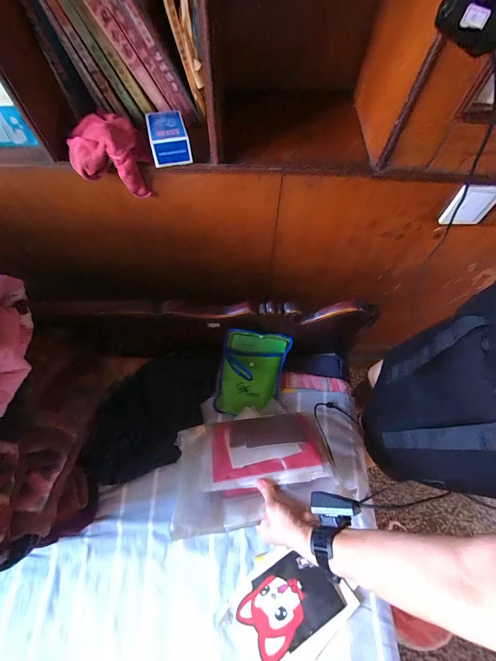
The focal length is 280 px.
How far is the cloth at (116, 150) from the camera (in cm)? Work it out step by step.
Endpoints: (68, 153), (148, 153)
Actual size: about 14.3 cm
Apparent size = 148 - 68 = 80 px
Distance = focal length * actual size / apparent size = 280 * 14.3 / 80 = 50.0 cm
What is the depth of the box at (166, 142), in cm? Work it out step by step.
Endpoints: (164, 111), (174, 166)
Actual size: about 10.0 cm
Apparent size = sqrt((174 - 164)^2 + (166 - 111)^2) = 56 px
Distance = focal length * actual size / apparent size = 280 * 10.0 / 56 = 50.0 cm
